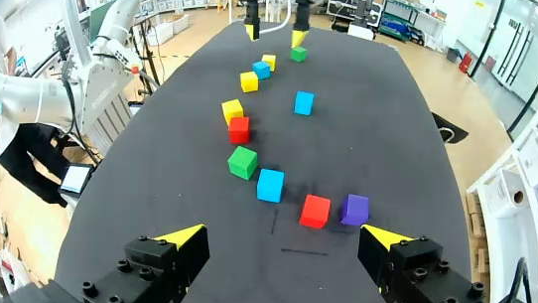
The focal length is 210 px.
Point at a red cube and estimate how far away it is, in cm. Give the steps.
Position in the image: (315, 211)
Edge pixels: (302, 208), (329, 215)
Size in the image = sqrt((329 - 302)**2 + (215 - 208)**2) = 28 px
True size ~ 3.3 cm
Depth = focal length * true size / size in the image = 210 * 3.3 / 28 = 24.8 cm
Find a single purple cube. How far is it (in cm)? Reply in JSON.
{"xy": [354, 209], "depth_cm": 24.3}
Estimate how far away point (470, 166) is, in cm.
135.3
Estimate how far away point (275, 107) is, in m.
0.390
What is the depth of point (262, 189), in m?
0.254
